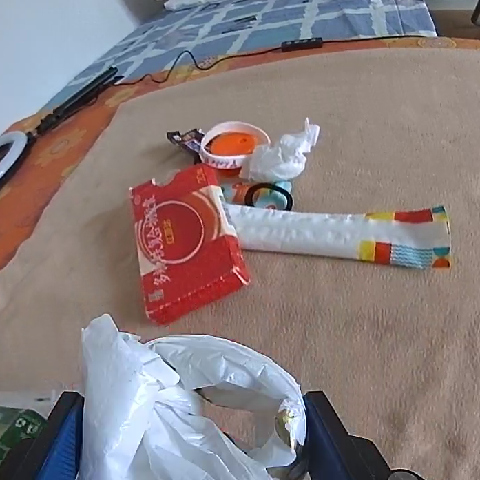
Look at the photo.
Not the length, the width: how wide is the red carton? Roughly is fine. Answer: 80 mm.
